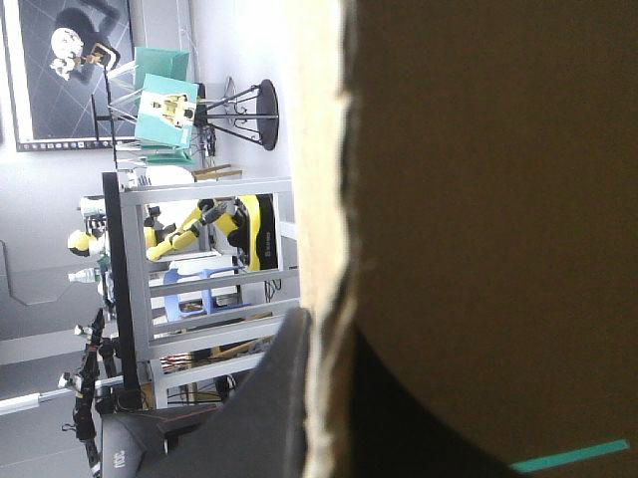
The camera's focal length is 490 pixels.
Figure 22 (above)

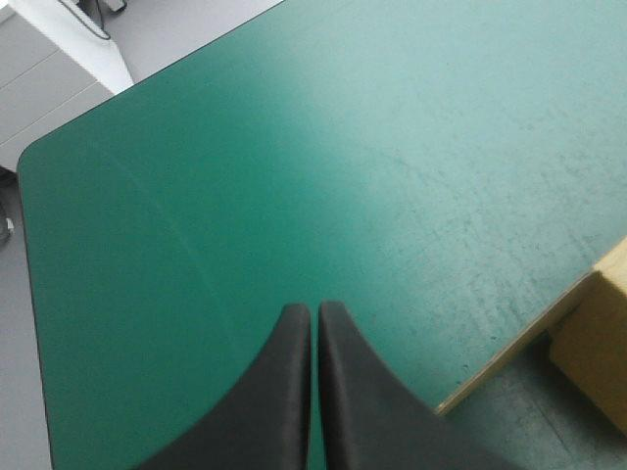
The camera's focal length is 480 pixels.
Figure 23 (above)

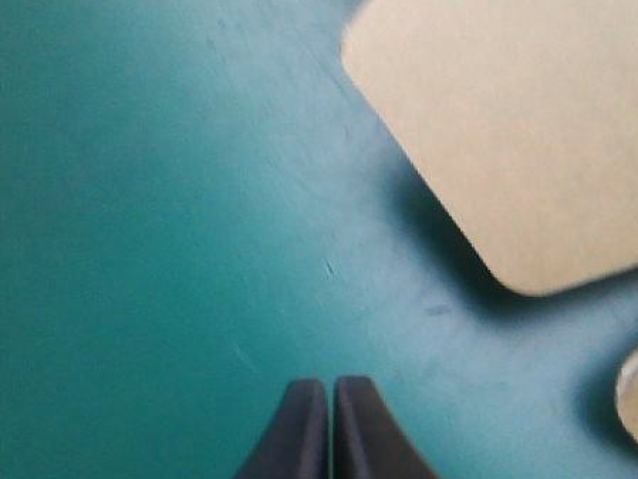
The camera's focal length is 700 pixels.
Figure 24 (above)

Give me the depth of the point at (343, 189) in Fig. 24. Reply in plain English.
The camera sees the point at (343, 189) in Fig. 24 at a depth of 0.31 m.
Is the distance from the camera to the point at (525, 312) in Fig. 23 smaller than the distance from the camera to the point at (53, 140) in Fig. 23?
yep
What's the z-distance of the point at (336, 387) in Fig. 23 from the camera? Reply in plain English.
The point at (336, 387) in Fig. 23 lies at roughly 0.08 m from the camera.
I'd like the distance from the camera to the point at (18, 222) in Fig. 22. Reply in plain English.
The photo places the point at (18, 222) in Fig. 22 at a depth of 4.28 m.
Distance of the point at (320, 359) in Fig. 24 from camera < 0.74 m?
yep
